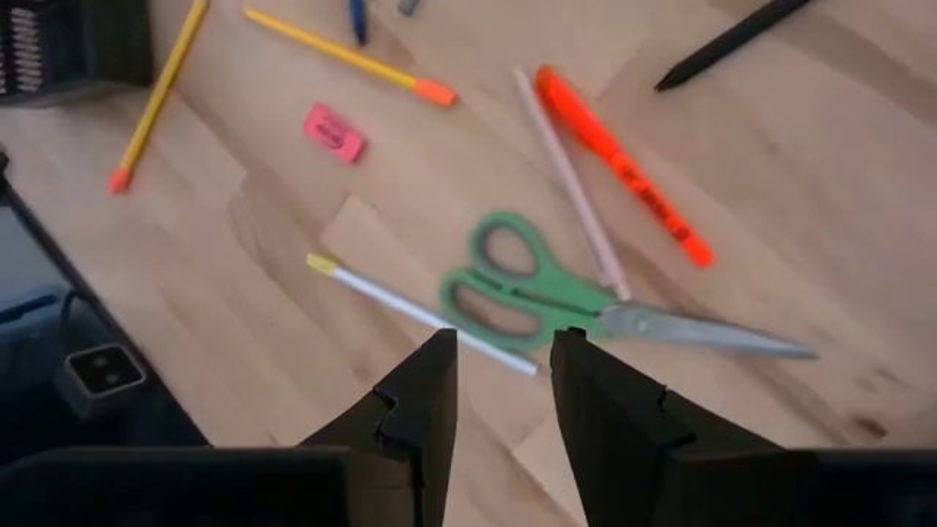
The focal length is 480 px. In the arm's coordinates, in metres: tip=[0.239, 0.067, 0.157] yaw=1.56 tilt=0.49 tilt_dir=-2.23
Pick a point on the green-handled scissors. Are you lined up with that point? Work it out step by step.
Green-handled scissors: pixel (564, 299)
Where the gripper would land: (602, 282)
Offset right in the picture ≈ -0.020 m
Offset up in the picture ≈ -0.009 m
Picture right, in the arm's axes = (cos(yaw), sin(yaw)) = (cos(1.56), sin(1.56)) = (0.011, 1.000)
Picture up, in the arm's axes = (-sin(yaw), cos(yaw)) = (-1.000, 0.011)
Move = offset right * picture right + offset up * picture up = -0.020 * (0.011, 1.000) + (-0.009) * (-1.000, 0.011) = (0.009, -0.020) m
New position = tip + move = (0.239, 0.067) + (0.009, -0.020) = (0.248, 0.047) m
Length of the move = sqrt(0.009^2 + (-0.020)^2) = 0.022 m
Lined up (within 0.02 m)? 0.022 >= 0.02, so no
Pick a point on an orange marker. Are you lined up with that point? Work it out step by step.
Orange marker: pixel (622, 167)
Where the gripper would land: (602, 282)
Offset right in the picture ≈ 0.009 m
Offset up in the picture ≈ 0.062 m
Picture right, in the arm's axes = (cos(yaw), sin(yaw)) = (cos(1.56), sin(1.56)) = (0.011, 1.000)
Picture up, in the arm's axes = (-sin(yaw), cos(yaw)) = (-1.000, 0.011)
Move = offset right * picture right + offset up * picture up = 0.009 * (0.011, 1.000) + 0.062 * (-1.000, 0.011) = (-0.062, 0.010) m
New position = tip + move = (0.239, 0.067) + (-0.062, 0.010) = (0.177, 0.077) m
Length of the move = sqrt((-0.062)^2 + 0.010^2) = 0.063 m
Lined up (within 0.02 m)? 0.063 >= 0.02, so no
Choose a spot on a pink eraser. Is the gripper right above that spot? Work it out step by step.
Pink eraser: pixel (336, 132)
Where the gripper would land: (602, 282)
Offset right in the picture ≈ -0.170 m
Offset up in the picture ≈ 0.093 m
Picture right, in the arm's axes = (cos(yaw), sin(yaw)) = (cos(1.56), sin(1.56)) = (0.011, 1.000)
Picture up, in the arm's axes = (-sin(yaw), cos(yaw)) = (-1.000, 0.011)
Move = offset right * picture right + offset up * picture up = -0.170 * (0.011, 1.000) + 0.093 * (-1.000, 0.011) = (-0.095, -0.169) m
New position = tip + move = (0.239, 0.067) + (-0.095, -0.169) = (0.144, -0.102) m
Length of the move = sqrt((-0.095)^2 + (-0.169)^2) = 0.194 m
Lined up (within 0.02 m)? 0.194 >= 0.02, so no
